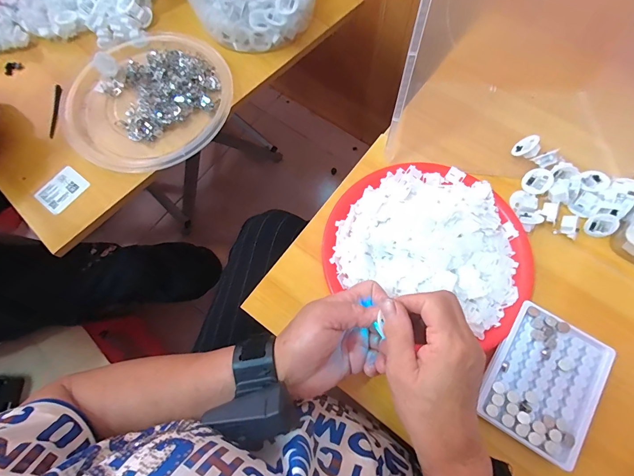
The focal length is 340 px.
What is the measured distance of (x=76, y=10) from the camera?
1.817 ft

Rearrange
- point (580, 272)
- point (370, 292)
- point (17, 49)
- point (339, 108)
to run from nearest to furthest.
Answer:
point (370, 292) → point (580, 272) → point (17, 49) → point (339, 108)

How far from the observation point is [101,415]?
275 millimetres

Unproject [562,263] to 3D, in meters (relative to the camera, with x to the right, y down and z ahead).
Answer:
(0.299, 0.031, 0.412)

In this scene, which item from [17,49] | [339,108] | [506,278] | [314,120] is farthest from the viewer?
[314,120]

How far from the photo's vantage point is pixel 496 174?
0.439 meters

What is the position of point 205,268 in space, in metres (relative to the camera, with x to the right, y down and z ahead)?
(-0.222, 0.061, 0.662)

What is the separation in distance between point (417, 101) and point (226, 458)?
0.476 meters

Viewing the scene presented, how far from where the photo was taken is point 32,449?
22.1 centimetres

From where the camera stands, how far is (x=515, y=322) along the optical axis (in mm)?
357

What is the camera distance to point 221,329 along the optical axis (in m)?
0.423

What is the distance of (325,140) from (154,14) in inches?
28.62

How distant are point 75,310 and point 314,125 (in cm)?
91.0

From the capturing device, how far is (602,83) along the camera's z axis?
45.8cm

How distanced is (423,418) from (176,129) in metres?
0.465

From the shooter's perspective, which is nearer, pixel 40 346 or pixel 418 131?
pixel 418 131

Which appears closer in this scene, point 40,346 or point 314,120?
point 40,346

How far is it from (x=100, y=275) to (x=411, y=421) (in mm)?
552

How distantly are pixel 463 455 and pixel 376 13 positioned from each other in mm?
768

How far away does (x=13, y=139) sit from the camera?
0.482 m

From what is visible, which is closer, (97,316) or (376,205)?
(376,205)

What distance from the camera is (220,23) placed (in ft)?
1.629

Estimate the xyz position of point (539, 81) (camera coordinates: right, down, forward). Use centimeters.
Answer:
(32.4, -22.7, 49.7)
